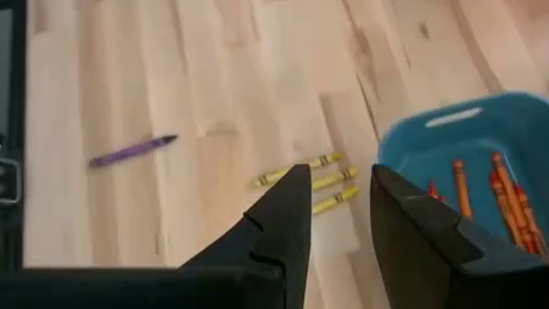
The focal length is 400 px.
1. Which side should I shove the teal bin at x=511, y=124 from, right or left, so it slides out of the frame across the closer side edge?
Left.
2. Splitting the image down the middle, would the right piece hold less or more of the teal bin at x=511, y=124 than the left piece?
More.
